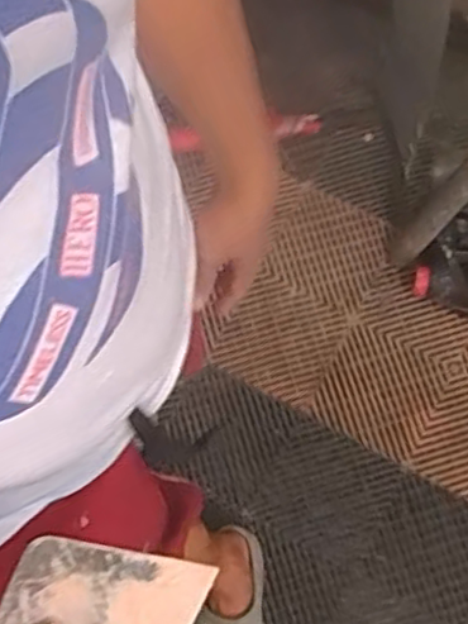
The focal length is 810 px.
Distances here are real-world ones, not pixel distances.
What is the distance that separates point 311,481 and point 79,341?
107.0cm

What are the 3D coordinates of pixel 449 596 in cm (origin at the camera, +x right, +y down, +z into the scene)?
(35.9, 47.3, 131.9)

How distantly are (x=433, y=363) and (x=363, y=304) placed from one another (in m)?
0.17

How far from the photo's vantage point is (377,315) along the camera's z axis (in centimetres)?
147.9

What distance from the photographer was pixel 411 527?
4.442 ft

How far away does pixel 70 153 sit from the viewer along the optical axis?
332 mm

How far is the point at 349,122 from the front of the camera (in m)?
1.56

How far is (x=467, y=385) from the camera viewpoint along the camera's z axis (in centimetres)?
143.0

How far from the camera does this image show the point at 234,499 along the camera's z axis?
1390 millimetres

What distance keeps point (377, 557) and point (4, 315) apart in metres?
1.14

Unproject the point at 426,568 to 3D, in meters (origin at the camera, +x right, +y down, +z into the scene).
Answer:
(0.324, 0.432, 1.335)

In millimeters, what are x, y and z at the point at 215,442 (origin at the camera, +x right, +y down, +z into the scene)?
(-31, 229, 1405)

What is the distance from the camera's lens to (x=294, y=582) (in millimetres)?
1348

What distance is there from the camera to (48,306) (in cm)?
35.6

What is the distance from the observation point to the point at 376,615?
4.343 feet
